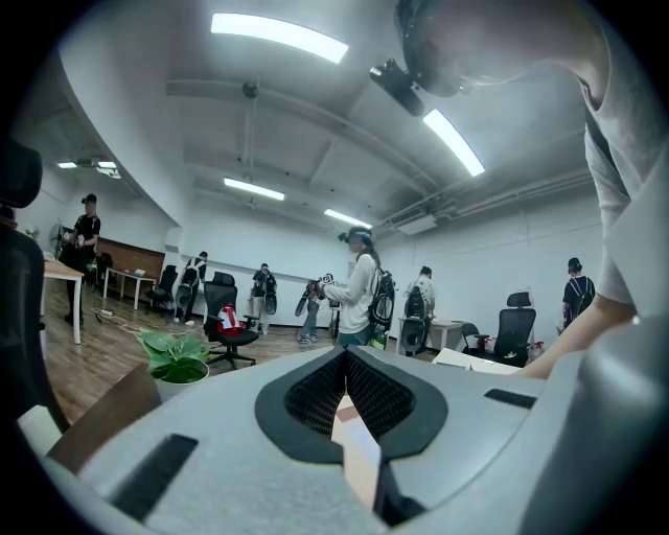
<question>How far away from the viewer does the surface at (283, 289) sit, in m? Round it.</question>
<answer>Around 4.11 m.</answer>
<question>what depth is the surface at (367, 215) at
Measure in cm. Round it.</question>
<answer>It's roughly 411 cm from the lens.</answer>
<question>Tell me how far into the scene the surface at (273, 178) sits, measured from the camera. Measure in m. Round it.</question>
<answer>The depth is 2.94 m.</answer>
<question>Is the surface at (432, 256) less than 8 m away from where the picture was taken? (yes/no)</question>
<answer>Yes</answer>
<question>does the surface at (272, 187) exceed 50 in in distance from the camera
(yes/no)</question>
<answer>Yes</answer>
